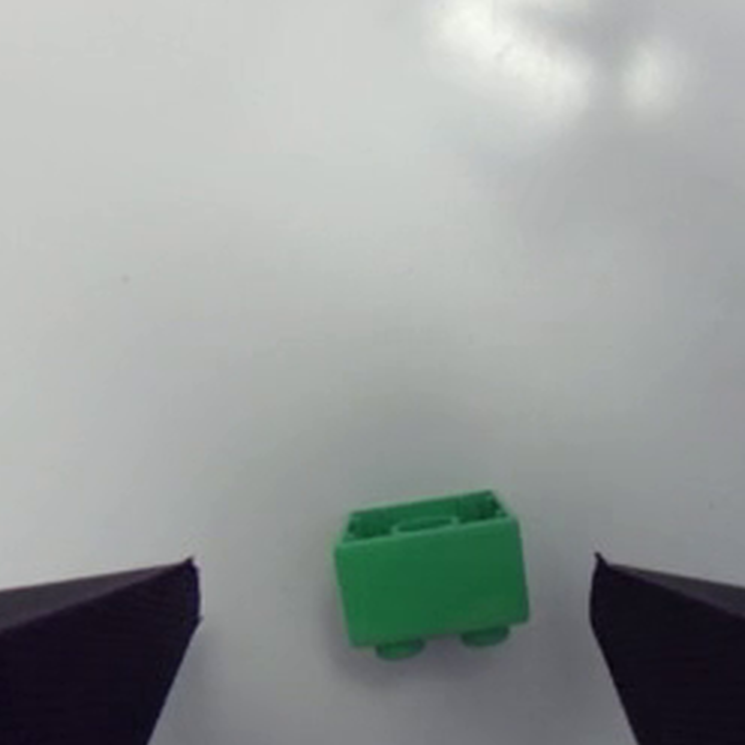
width of the bright green brick seen at (x=431, y=569): 34 millimeters.
camera range to the bright green brick seen at (x=431, y=569): 121 millimeters.
